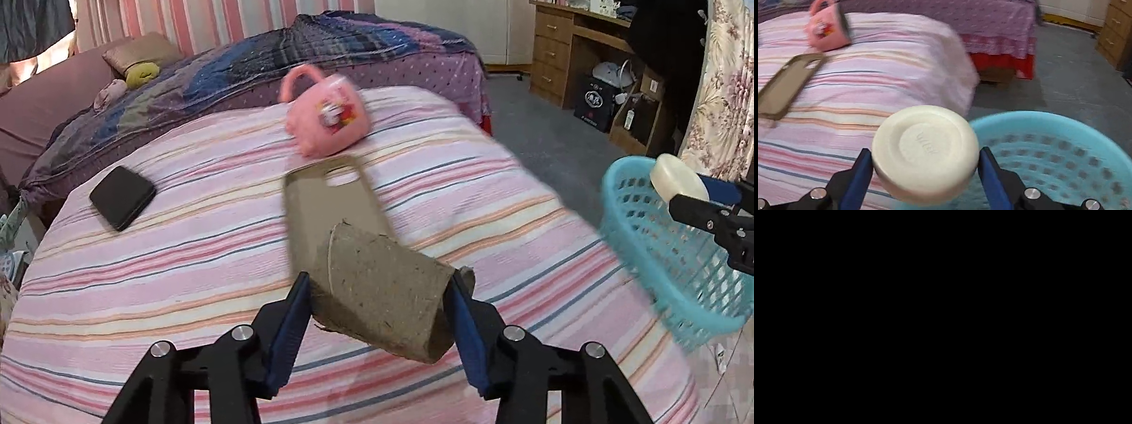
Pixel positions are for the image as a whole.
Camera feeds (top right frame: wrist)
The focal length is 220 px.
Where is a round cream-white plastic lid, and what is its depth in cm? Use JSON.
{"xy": [925, 153], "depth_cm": 10.4}
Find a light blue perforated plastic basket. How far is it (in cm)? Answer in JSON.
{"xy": [1059, 155], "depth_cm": 21.8}
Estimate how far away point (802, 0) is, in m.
0.889
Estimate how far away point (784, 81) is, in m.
0.282
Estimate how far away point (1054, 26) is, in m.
1.912
